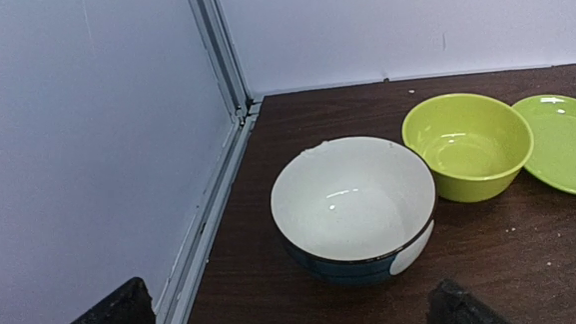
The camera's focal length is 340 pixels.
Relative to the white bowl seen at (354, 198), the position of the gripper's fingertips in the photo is lower.
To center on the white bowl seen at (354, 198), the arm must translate right.
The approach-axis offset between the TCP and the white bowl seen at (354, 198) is 15 cm.
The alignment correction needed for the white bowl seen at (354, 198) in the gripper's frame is 5 cm right and 7 cm down.
